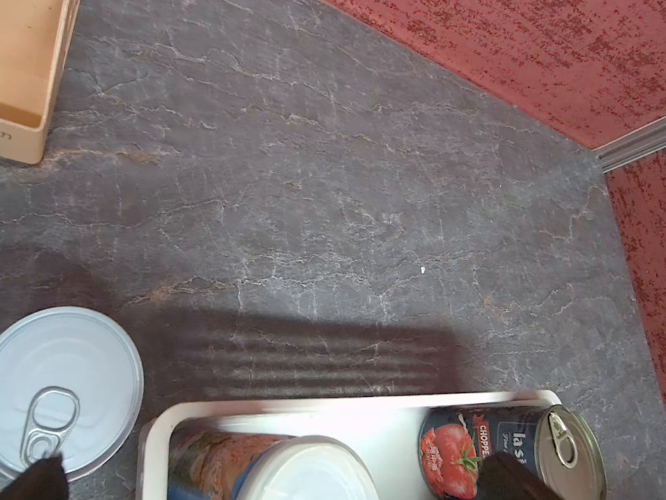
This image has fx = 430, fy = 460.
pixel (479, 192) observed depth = 0.565 m
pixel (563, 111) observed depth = 0.752 m
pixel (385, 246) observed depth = 0.439 m
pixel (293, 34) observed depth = 0.446 m
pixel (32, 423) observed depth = 0.181 m
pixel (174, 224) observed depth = 0.310 m
